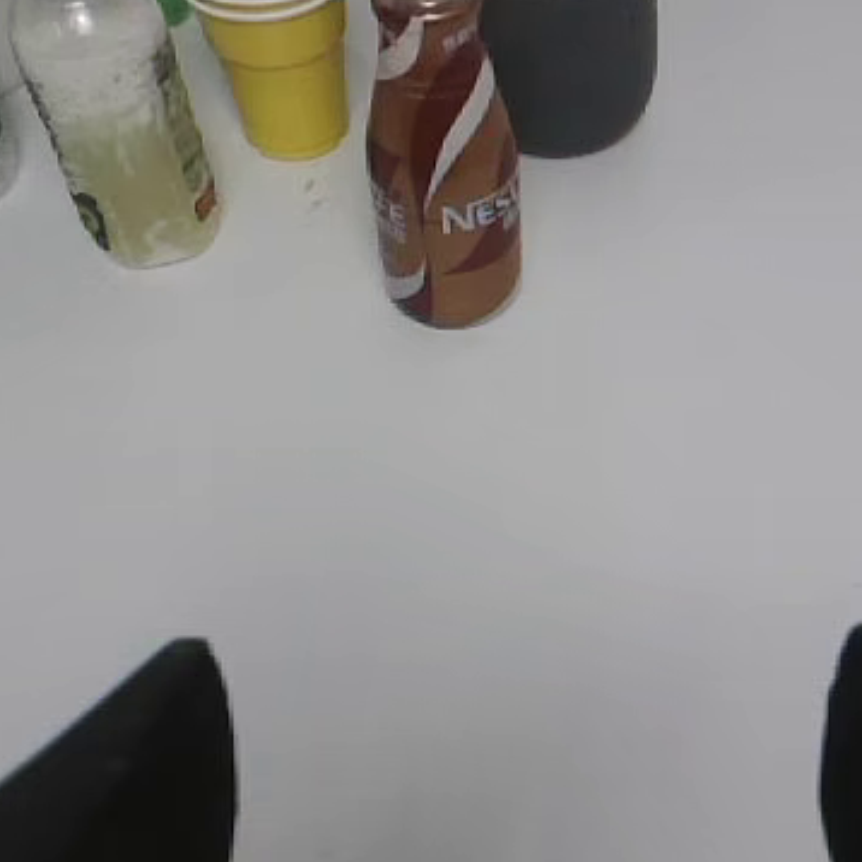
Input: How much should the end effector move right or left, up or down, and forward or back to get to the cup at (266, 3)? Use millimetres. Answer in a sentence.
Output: The displacement from the fingertips to the cup at (266, 3) in the end-effector frame is 98 millimetres left, 50 millimetres up and 407 millimetres forward.
